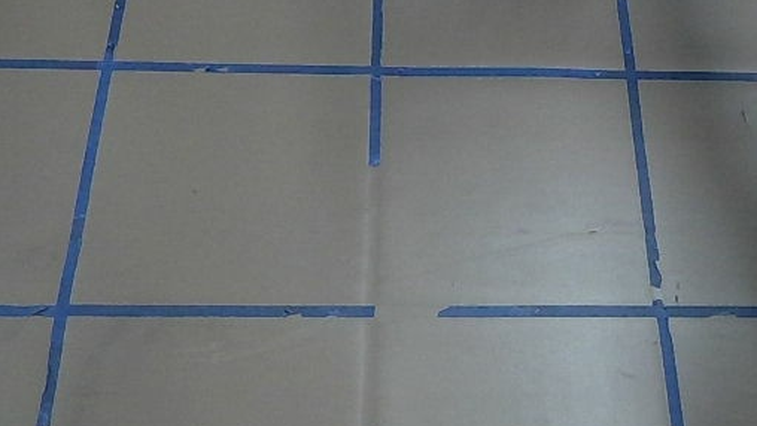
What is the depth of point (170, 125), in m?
0.934
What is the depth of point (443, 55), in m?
0.983
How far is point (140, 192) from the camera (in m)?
0.900
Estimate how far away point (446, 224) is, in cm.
89.8
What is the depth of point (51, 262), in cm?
86.0
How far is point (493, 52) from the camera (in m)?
0.991
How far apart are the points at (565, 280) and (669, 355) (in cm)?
10.4
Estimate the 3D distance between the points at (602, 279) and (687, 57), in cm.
24.9
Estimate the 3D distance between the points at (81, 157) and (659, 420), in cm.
54.0
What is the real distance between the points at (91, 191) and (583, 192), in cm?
42.8
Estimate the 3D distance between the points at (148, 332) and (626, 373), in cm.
38.6
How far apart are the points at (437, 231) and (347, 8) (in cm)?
25.0
